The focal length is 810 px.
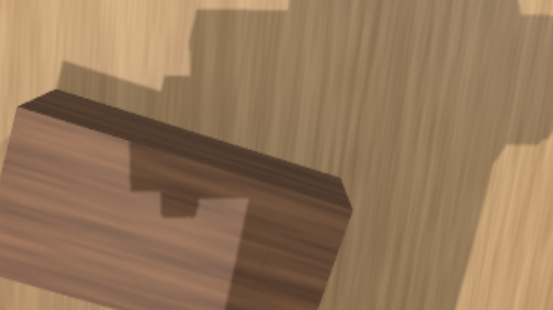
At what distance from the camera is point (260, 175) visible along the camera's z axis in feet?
0.844

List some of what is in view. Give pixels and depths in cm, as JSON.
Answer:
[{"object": "block", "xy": [165, 223], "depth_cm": 25.2}]

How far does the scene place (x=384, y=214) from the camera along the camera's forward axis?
29.9cm

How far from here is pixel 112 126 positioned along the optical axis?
0.259m

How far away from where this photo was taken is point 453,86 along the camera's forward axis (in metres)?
0.290

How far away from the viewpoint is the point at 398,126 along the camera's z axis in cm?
29.3

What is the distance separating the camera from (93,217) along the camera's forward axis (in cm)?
25.1

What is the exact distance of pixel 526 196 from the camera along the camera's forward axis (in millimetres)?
298
